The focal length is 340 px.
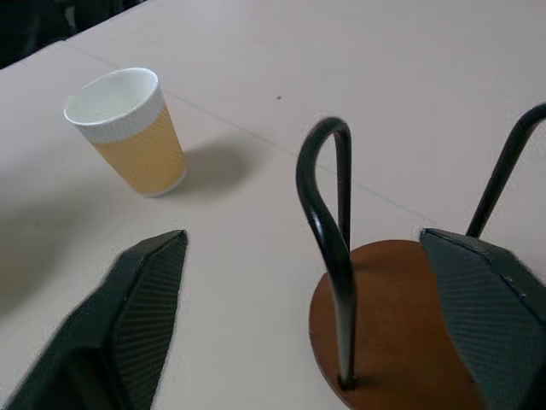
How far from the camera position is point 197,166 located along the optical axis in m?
0.31

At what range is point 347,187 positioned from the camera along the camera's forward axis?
0.15m

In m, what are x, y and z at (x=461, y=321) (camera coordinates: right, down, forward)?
(0.048, 0.029, 0.082)

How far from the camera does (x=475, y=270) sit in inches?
2.98

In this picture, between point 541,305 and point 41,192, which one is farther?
point 41,192

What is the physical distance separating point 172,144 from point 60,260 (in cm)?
12.8

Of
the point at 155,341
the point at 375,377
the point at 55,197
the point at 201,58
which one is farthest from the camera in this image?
the point at 201,58

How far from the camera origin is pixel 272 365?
18.3 cm

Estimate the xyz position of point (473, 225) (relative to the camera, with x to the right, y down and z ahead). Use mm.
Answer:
(90, 9, 146)

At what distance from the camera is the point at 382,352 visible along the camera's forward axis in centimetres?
17.0

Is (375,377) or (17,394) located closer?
(17,394)

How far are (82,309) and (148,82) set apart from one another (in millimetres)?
244

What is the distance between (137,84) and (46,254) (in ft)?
0.52

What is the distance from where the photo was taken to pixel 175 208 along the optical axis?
283 mm

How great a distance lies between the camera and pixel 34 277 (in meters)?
0.26

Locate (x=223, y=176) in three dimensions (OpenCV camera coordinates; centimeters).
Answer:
(-3.9, -2.5, 29.7)

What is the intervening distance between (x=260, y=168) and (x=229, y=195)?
38 millimetres

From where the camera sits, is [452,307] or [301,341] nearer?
[452,307]

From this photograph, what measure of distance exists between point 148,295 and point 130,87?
0.25m

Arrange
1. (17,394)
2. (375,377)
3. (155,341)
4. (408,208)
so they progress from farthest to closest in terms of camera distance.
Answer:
1. (408,208)
2. (375,377)
3. (155,341)
4. (17,394)

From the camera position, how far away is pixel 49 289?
250 millimetres

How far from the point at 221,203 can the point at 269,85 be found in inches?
6.82

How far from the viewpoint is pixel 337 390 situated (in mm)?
162
